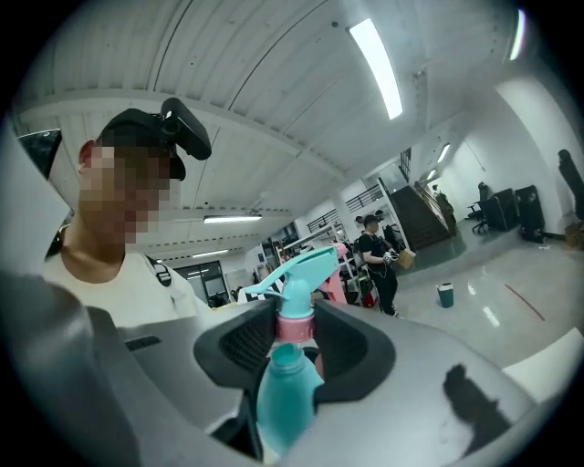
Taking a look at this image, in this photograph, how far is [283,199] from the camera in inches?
139.67

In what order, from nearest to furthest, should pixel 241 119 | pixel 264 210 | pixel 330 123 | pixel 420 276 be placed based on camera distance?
pixel 241 119
pixel 330 123
pixel 420 276
pixel 264 210

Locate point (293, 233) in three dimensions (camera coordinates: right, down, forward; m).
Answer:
(-0.108, -0.047, 5.966)

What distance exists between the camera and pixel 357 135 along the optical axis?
79.23 inches

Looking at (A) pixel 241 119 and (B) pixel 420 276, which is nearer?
(A) pixel 241 119

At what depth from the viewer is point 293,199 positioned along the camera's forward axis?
12.293 ft

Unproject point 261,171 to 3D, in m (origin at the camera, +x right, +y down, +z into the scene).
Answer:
(-0.599, -1.101, 2.241)

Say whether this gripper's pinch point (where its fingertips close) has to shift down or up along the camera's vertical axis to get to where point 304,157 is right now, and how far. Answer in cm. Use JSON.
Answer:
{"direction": "up", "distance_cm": 127.9}

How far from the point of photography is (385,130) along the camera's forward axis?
198.8 centimetres

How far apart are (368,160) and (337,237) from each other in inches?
77.84

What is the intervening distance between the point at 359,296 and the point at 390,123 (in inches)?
135.78

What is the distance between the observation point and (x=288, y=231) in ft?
19.717

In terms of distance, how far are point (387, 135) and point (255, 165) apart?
266.5 centimetres

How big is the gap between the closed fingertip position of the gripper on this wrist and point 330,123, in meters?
2.341

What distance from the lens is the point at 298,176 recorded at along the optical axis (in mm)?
2790

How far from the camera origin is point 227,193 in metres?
2.437

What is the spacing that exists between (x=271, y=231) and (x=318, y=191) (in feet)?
7.356

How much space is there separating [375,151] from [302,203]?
8.085 feet

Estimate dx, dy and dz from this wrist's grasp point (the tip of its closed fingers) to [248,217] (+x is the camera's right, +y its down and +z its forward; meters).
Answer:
(-1.022, -0.435, 2.797)

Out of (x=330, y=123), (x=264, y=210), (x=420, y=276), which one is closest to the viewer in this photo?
(x=330, y=123)

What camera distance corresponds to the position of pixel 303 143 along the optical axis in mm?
1921

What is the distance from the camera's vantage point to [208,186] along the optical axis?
2034 mm

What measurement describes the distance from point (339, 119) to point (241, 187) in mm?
1997

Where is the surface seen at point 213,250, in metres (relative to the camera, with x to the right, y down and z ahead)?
(-3.046, 0.571, 4.679)

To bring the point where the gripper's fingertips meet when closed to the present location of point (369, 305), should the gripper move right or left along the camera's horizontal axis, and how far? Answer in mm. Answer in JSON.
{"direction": "right", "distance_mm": 1528}

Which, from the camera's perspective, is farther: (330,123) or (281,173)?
(281,173)
